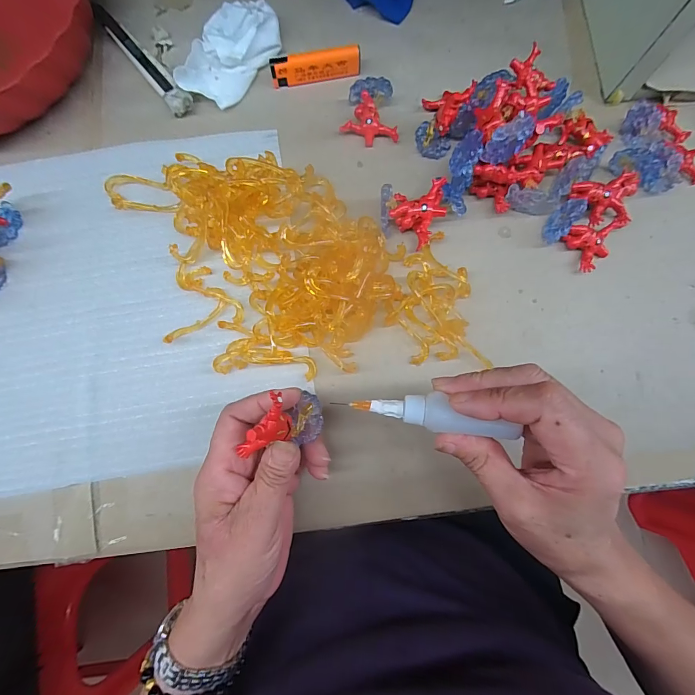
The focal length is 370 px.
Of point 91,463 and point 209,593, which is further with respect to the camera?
point 91,463

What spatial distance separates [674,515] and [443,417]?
3.388ft

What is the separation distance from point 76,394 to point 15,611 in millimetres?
371

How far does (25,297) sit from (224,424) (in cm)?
22.3

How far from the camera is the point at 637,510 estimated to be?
942mm

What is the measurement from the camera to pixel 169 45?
350 millimetres

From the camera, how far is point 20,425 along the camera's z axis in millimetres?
286

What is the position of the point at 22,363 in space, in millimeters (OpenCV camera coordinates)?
(-257, 13, 294)

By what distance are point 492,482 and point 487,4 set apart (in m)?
0.440

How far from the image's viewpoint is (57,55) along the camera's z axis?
301 millimetres

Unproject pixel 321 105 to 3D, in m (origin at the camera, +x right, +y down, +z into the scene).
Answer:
(-0.024, -0.222, 0.341)

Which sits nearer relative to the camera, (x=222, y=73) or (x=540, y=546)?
(x=540, y=546)

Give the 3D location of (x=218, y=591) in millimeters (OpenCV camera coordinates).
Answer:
(-71, 134, 204)

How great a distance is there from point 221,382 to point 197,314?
0.190 feet

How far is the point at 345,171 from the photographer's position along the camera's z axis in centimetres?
32.6

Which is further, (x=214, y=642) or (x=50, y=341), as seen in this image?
(x=50, y=341)

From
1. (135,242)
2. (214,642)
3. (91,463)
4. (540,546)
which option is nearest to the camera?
(540,546)

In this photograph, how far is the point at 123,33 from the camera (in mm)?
344

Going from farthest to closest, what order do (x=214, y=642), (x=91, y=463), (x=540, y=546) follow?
(x=91, y=463) → (x=214, y=642) → (x=540, y=546)

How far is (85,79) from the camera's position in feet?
1.118

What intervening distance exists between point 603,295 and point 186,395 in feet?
1.128

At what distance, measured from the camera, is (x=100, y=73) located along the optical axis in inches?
13.53

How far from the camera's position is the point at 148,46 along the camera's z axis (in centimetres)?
34.4
